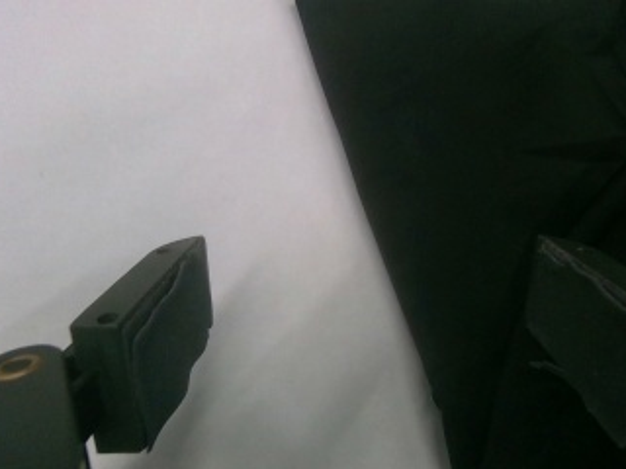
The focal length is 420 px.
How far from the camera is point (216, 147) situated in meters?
0.145

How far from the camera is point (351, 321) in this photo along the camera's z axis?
0.124m

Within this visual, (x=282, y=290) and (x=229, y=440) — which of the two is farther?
(x=282, y=290)

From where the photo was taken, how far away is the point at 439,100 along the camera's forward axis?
17.3 centimetres

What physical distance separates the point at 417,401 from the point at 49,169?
12.7cm

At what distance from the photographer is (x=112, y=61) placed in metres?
0.156

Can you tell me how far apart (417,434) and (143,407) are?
0.076 m

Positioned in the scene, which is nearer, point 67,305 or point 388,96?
point 67,305

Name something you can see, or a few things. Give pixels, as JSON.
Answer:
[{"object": "cloth", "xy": [499, 176]}]

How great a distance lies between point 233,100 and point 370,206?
0.066 meters

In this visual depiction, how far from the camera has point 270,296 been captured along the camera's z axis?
0.123 m

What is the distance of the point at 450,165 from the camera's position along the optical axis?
6.26 inches

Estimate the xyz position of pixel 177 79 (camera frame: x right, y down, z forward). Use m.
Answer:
(-0.050, -0.058, 0.157)

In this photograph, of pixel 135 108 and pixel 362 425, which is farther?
pixel 135 108

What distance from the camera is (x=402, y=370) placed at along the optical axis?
0.119 metres

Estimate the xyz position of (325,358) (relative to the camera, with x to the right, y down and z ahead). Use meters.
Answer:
(0.004, 0.034, 0.117)

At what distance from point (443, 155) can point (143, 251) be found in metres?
0.111

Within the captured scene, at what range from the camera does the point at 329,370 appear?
11.6cm
